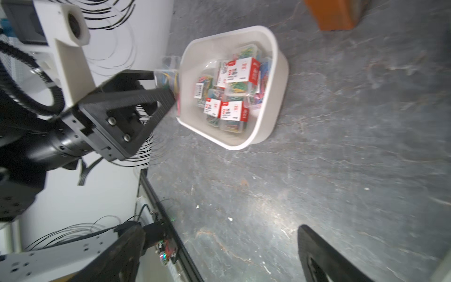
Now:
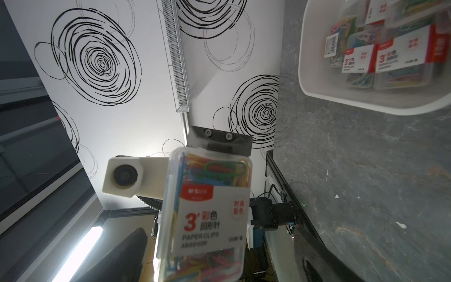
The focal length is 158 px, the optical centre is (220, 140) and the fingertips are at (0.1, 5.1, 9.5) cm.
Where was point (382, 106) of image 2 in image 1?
[222, 143]
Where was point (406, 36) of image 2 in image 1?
[233, 102]
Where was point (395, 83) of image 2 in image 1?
[229, 128]
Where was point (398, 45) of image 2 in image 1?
[230, 106]
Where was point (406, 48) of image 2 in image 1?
[233, 109]
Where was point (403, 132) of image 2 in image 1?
[232, 158]
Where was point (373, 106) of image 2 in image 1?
[217, 141]
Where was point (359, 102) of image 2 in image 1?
[211, 137]
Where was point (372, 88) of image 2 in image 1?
[219, 128]
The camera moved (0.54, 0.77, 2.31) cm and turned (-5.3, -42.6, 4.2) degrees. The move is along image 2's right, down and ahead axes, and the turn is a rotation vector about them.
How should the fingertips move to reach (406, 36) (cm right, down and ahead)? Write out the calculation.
In image 1: (233, 102)
Lens distortion: small, but non-square pixels can throw off triangulation
Depth ≈ 16.7 cm
Right of the camera ≈ 19.8 cm
Down from the camera ≈ -10.3 cm
From the fingertips = (right, down, depth) − fingertips = (19.8, -10.3, 16.7) − (0.1, 5.1, 9.5) = (19.7, -15.4, 7.2) cm
Between the fingers? no
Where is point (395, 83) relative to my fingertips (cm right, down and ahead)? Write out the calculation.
In image 1: (229, 128)
Lens distortion: small, but non-square pixels can throw off triangulation
Depth ≈ 18.5 cm
Right of the camera ≈ 20.6 cm
Down from the camera ≈ -6.3 cm
From the fingertips = (right, down, depth) − fingertips = (20.6, -6.3, 18.5) − (0.1, 5.1, 9.5) = (20.5, -11.4, 9.0) cm
Between the fingers? no
